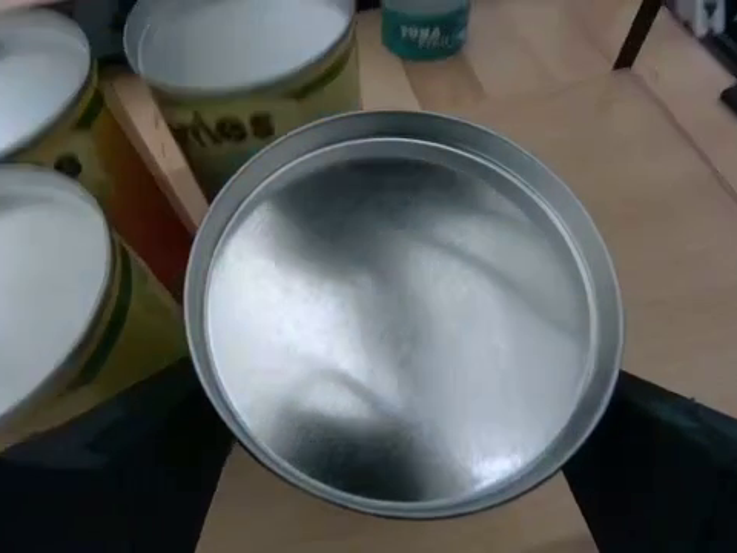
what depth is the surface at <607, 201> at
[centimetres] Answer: around 22.0 centimetres
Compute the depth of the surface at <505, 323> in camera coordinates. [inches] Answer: around 3.4 inches
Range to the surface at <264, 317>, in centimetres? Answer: around 8.5 centimetres
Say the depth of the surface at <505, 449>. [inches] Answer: around 3.0 inches
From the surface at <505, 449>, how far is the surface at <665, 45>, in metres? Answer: around 0.368 metres
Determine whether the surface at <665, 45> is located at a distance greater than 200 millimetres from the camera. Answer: yep
